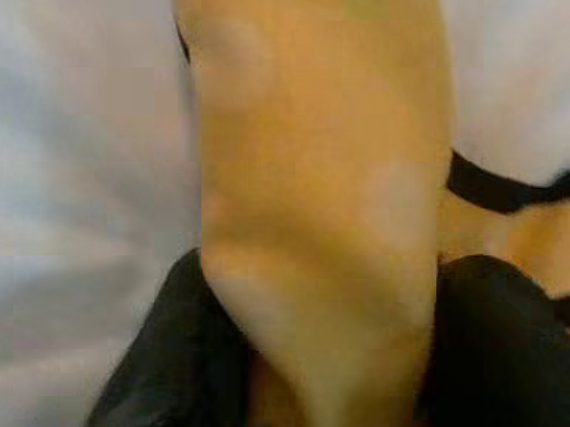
The scene depth at point (369, 380) is 6.9 cm.
From the lens, point (53, 391) is about 8.7 cm away.
The estimated distance from point (369, 380) to point (325, 385) is 0.5 cm.
